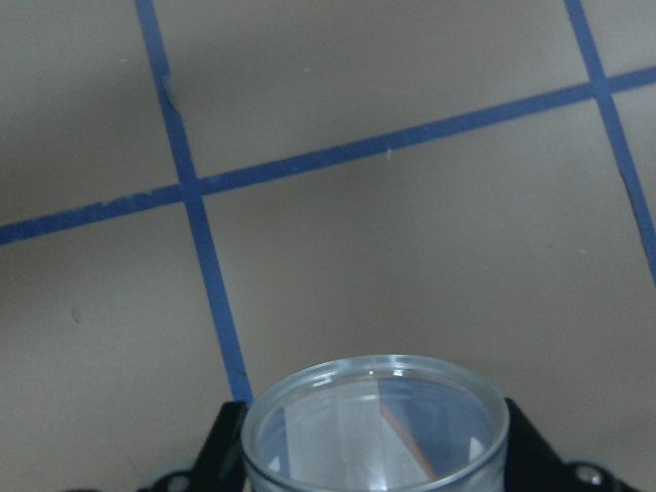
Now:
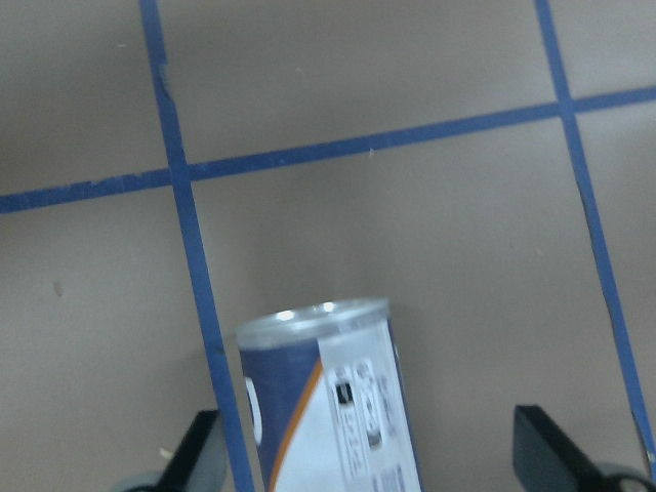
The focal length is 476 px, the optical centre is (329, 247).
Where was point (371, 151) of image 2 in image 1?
[389, 151]
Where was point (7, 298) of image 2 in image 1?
[26, 328]
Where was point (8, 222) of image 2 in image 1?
[22, 251]
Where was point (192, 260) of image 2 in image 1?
[208, 279]
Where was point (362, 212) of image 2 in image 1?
[383, 217]
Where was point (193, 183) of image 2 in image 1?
[205, 198]
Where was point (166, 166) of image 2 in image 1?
[177, 182]
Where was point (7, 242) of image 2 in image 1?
[22, 271]
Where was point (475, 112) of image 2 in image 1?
[500, 100]
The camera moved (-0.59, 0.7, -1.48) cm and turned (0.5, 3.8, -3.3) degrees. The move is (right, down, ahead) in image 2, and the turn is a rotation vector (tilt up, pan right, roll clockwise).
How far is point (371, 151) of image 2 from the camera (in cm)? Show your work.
In image 1: (389, 151)
Lens distortion: small
Corrected for the turn = (389, 151) rotated by (-0.5, -3.8, 3.3) degrees = (362, 159)
Disparity in x = 362 - 371 = -9 px, too small to triangulate
Depth ≈ 27.6 cm
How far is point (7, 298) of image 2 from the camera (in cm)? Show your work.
In image 1: (26, 328)
Lens distortion: small
Corrected for the turn = (26, 328) rotated by (-0.5, -3.8, 3.3) degrees = (-25, 317)
Disparity in x = -25 - 7 = -32 px
Pixels from centre = -25 - 329 = -354 px
Depth = (focal length · move right - pixels from centre · move ahead) / disparity = (476 · (-0.59) - (-354) · (-1.48)) / (-32) = (-280.84 - 523.92) / (-32) = -804.76 / (-32) = 25.1 cm
